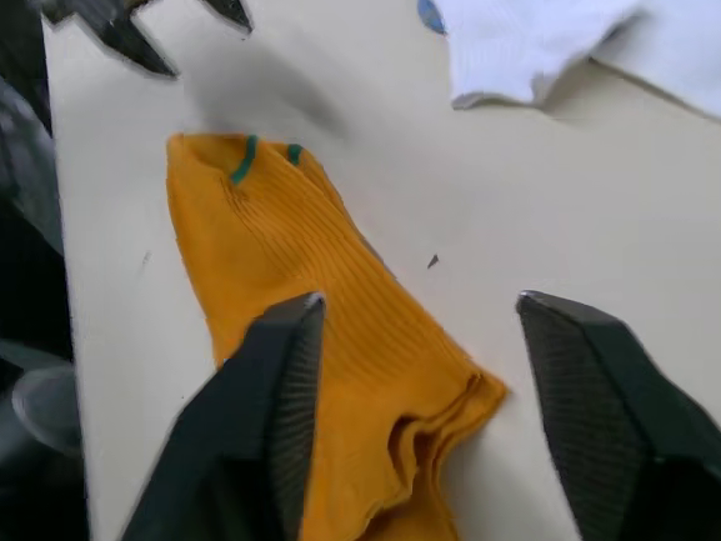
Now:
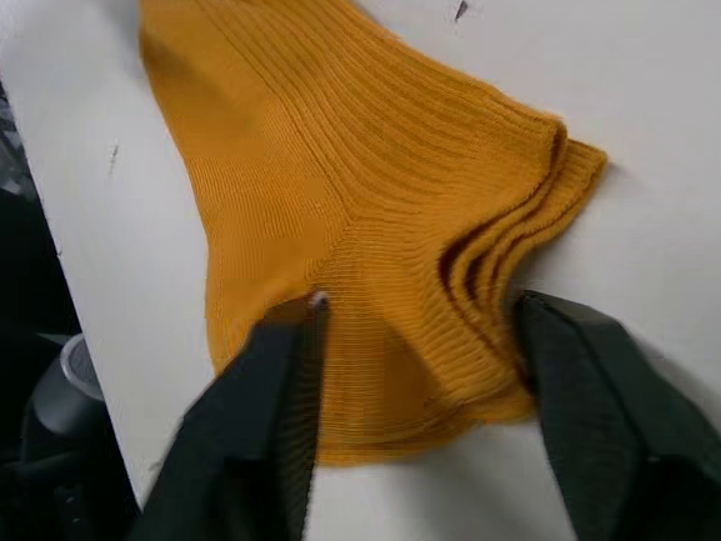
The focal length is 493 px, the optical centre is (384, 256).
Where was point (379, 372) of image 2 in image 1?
[316, 523]
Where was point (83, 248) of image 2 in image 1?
[98, 332]
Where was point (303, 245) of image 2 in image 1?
hidden
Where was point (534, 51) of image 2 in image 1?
[470, 316]
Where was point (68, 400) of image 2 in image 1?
[9, 434]
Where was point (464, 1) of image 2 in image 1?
[436, 255]
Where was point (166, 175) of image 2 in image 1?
[185, 296]
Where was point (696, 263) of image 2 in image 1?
[527, 501]
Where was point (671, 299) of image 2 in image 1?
[507, 521]
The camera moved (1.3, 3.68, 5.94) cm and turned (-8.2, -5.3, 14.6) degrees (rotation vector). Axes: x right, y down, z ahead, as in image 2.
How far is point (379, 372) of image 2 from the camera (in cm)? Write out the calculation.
Same point in image 1: (316, 523)
Lens distortion: small
Corrected for the turn = (316, 523) rotated by (8.2, 5.3, -14.6) degrees = (421, 440)
Shift in y = 440 - 372 = 68 px
Pixels from centre = 440 - 256 = 184 px
Depth = (focal length * move down - pixels from centre * move ahead) / shift = (493 * 3.68 - 184 * 5.94) / 68 = (1814.24 - 1092.96) / 68 = 721.28 / 68 = 10.6 cm
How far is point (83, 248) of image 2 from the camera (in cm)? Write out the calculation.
Same point in image 1: (98, 332)
Lens distortion: small
Corrected for the turn = (98, 332) rotated by (8.2, 5.3, -14.6) degrees = (178, 319)
Shift in x = 178 - 83 = 95 px
Pixels from centre = 178 - 384 = -206 px
Depth = (focal length * move right - pixels from centre * move ahead) / shift = (493 * 1.3 - (-206) * 5.94) / 95 = (640.9 - (-1223.64)) / 95 = 1864.54 / 95 = 19.6 cm
